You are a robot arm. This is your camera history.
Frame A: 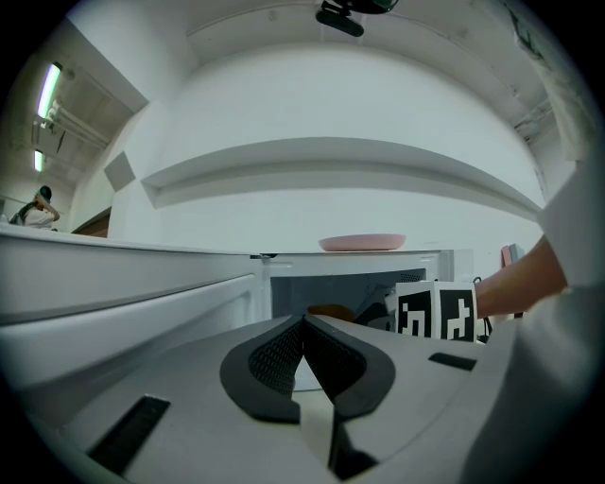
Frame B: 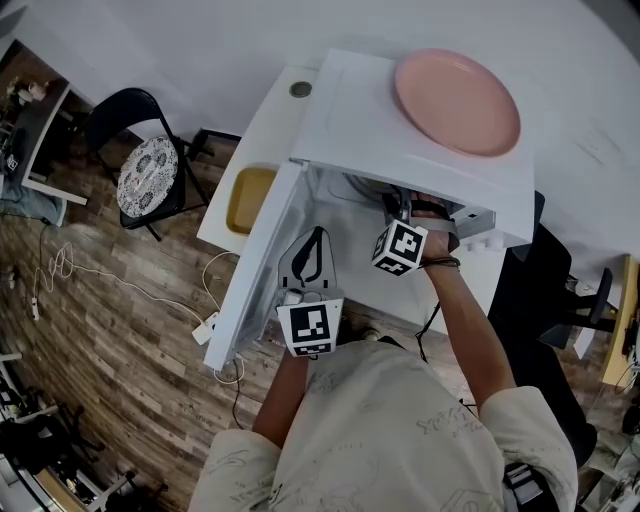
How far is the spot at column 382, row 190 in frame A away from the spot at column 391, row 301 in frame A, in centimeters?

64.7 cm

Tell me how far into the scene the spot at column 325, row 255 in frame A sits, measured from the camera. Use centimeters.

19.9 cm

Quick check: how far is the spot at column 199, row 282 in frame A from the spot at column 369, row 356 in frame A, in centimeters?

9.5 cm

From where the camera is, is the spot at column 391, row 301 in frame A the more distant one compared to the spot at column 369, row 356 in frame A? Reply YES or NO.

YES

